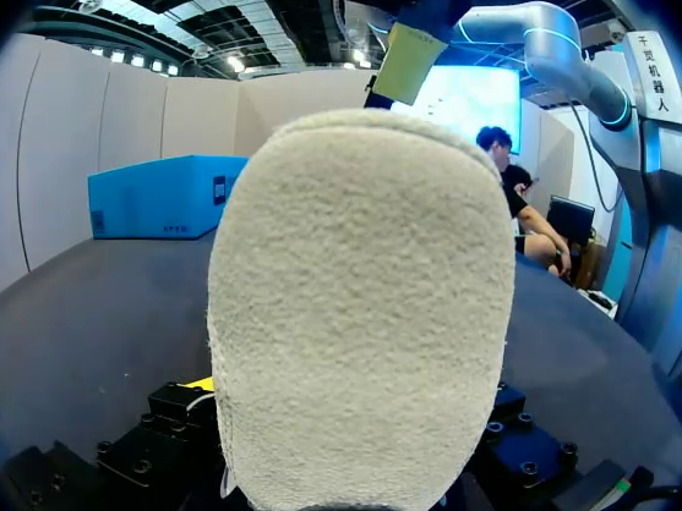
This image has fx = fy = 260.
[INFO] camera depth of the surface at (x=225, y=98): 217 centimeters
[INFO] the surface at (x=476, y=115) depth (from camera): 144 centimeters
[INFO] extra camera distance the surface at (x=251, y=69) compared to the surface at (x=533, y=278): 382 centimeters
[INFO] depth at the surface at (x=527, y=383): 13 centimeters
